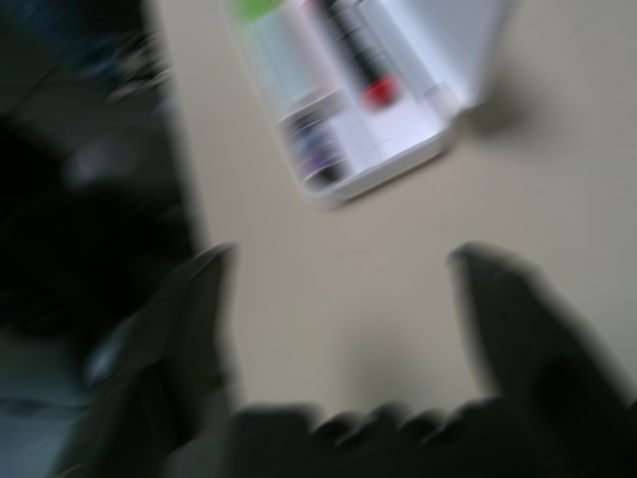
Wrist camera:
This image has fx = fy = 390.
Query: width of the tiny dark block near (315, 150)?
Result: approx. 0.7 inches
